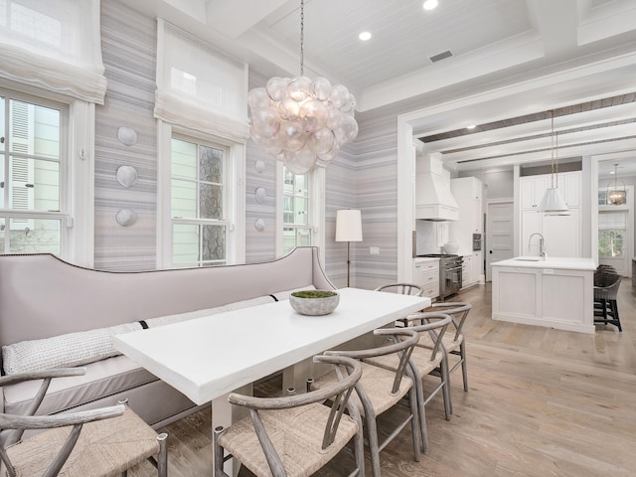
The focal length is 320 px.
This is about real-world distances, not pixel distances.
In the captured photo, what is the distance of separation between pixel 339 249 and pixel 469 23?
2990 mm

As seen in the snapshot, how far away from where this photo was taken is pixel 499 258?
8.05 m

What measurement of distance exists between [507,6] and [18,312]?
4.23 meters

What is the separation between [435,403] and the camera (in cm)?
231

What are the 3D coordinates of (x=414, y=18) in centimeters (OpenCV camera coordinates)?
(87, -199, 289)

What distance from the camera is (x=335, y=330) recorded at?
5.60ft

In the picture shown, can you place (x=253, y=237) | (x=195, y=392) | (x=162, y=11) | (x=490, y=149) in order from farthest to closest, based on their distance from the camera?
(x=490, y=149) > (x=253, y=237) > (x=162, y=11) > (x=195, y=392)

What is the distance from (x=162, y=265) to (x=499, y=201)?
313 inches

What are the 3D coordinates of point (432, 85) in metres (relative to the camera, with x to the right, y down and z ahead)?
(1.36, -1.81, 3.80)

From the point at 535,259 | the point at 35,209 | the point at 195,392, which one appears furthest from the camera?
the point at 535,259

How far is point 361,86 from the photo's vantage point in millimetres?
4332

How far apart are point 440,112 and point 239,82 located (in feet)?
8.19

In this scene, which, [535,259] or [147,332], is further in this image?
[535,259]

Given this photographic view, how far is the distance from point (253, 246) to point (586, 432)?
3007 mm

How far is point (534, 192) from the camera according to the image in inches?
289

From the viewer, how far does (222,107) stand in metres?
3.18

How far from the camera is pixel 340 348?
2.38 metres

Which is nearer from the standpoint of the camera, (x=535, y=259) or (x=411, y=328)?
(x=411, y=328)

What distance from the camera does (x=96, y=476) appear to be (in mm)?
1033

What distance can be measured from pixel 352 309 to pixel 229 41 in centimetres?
270

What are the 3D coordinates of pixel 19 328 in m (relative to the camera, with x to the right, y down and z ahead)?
(-1.72, 0.52, 1.84)

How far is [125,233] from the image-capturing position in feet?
8.32
